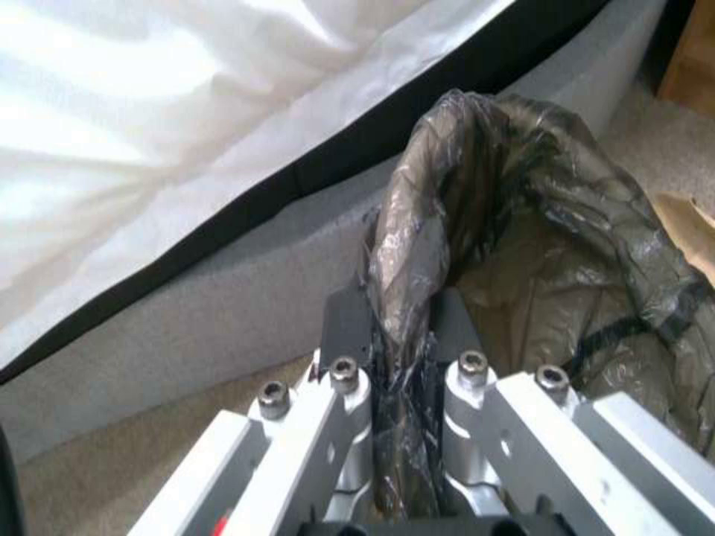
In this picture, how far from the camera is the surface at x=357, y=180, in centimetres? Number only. 44.3
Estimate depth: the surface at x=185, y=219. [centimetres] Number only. 31.0
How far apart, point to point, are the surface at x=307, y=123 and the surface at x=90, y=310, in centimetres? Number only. 25.5
